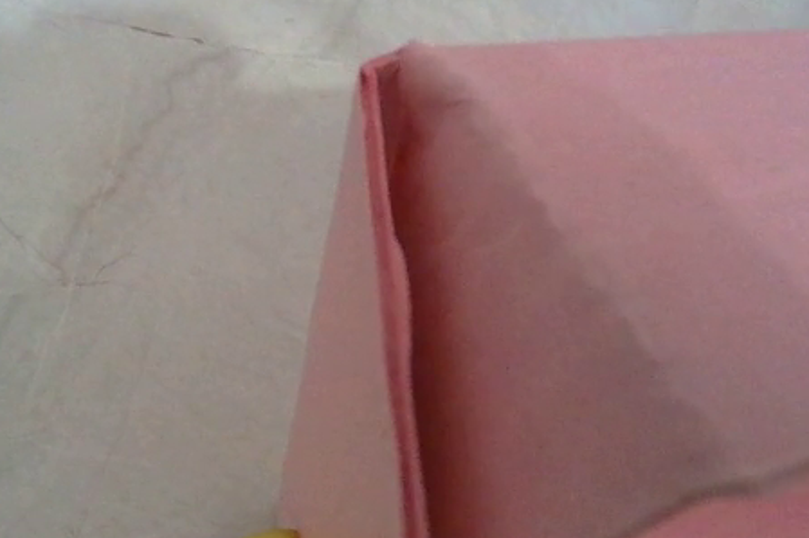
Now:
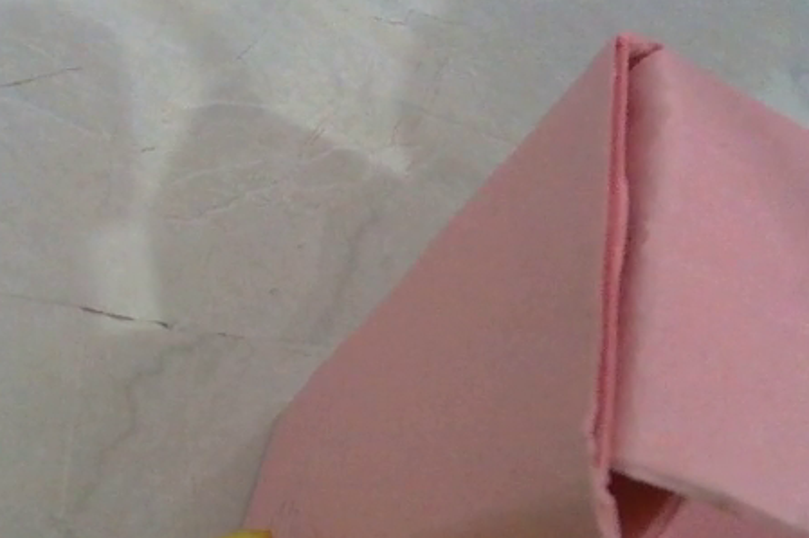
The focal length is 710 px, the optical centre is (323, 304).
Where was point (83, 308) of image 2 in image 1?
[132, 27]
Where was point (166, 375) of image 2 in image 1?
[198, 75]
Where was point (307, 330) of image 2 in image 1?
[318, 49]
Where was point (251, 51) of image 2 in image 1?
out of view
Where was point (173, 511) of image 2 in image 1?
[202, 167]
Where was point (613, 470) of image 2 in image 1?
on the gripper
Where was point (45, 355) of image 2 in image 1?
[103, 57]
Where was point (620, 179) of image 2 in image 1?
moved
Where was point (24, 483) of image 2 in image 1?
[86, 139]
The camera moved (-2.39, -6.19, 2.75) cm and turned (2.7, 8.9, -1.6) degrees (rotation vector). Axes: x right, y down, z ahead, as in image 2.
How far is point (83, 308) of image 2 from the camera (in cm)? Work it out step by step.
In image 1: (132, 27)
Lens distortion: small
With the camera's turn undone = (132, 27) rotated by (-2.7, -8.9, 1.6) degrees = (20, 44)
Parallax in y = 44 - 308 = -264 px
Pixels from centre = 44 - 304 = -260 px
Depth = (focal length × move down - pixels from centre × move ahead) / parallax = (710 × (-6.19) - (-260) × 2.75) / (-264) = (-4394.9 - (-715)) / (-264) = -3679.9 / (-264) = 13.9 cm
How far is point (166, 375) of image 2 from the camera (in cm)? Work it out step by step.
In image 1: (198, 75)
Lens distortion: small
With the camera's turn undone = (198, 75) rotated by (-2.7, -8.9, 1.6) degrees = (89, 98)
Parallax in y = 98 - 375 = -277 px
Pixels from centre = 98 - 304 = -206 px
Depth = (focal length × move down - pixels from centre × move ahead) / parallax = (710 × (-6.19) - (-206) × 2.75) / (-277) = (-4394.9 - (-566.5)) / (-277) = -3828.4 / (-277) = 13.8 cm
